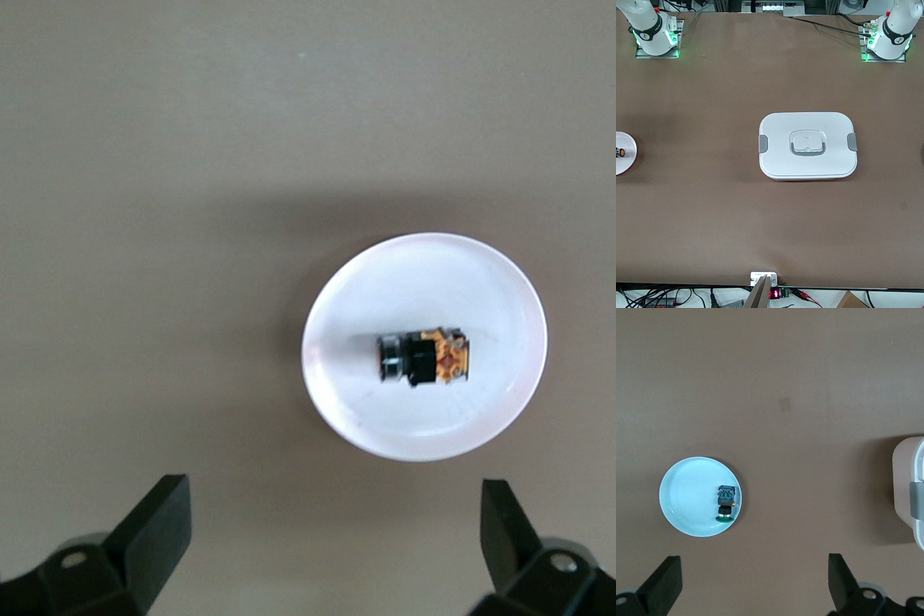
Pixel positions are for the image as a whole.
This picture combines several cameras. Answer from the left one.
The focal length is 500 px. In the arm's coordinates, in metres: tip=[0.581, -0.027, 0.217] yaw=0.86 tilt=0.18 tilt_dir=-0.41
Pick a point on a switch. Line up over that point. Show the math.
Switch: at (424, 358)
Going straight down, the gripper lands at: (339, 307)
Offset right in the image ≈ 0.060 m
Offset up in the image ≈ -0.034 m
Image right, in the arm's axes = (cos(yaw), sin(yaw)) = (cos(0.86), sin(0.86)) = (0.652, 0.758)
Image up, in the arm's axes = (-sin(yaw), cos(yaw)) = (-0.758, 0.652)
Move = offset right · image right + offset up · image up = 0.060 · (0.652, 0.758) + (-0.034) · (-0.758, 0.652) = (0.065, 0.023) m
New position = tip + move = (0.581, -0.027) + (0.065, 0.023) = (0.646, -0.004) m
Distance to move = √(0.065² + 0.023²) = 0.069 m
Lined up already (within 0.02 m)? 0.069 ≥ 0.02, so no
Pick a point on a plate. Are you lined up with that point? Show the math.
Plate: at (498, 310)
Going straight down, the gripper lands at: (339, 307)
Offset right in the image ≈ 0.122 m
Offset up in the image ≈ -0.007 m
Image right, in the arm's axes = (cos(yaw), sin(yaw)) = (cos(0.86), sin(0.86)) = (0.652, 0.758)
Image up, in the arm's axes = (-sin(yaw), cos(yaw)) = (-0.758, 0.652)
Move = offset right · image right + offset up · image up = 0.122 · (0.652, 0.758) + (-0.007) · (-0.758, 0.652) = (0.085, 0.088) m
New position = tip + move = (0.581, -0.027) + (0.085, 0.088) = (0.666, 0.061) m
Distance to move = √(0.085² + 0.088²) = 0.122 m
Lined up (within 0.02 m)? 0.122 ≥ 0.02, so no
